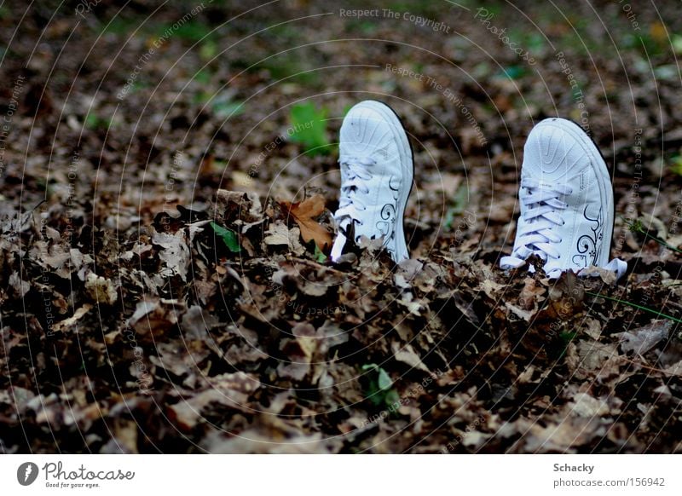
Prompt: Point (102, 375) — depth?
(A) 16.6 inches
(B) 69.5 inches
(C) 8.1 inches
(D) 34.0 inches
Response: D

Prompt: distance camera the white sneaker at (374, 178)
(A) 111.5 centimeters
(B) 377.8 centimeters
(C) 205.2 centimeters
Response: A

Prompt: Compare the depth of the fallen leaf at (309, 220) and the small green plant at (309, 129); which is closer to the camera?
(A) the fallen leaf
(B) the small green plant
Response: A

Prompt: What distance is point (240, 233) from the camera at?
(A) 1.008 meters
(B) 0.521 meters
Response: A

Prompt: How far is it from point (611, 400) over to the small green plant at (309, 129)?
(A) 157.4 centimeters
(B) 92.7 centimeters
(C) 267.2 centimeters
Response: B

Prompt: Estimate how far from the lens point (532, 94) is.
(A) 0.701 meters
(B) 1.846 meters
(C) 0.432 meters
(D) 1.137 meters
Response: B

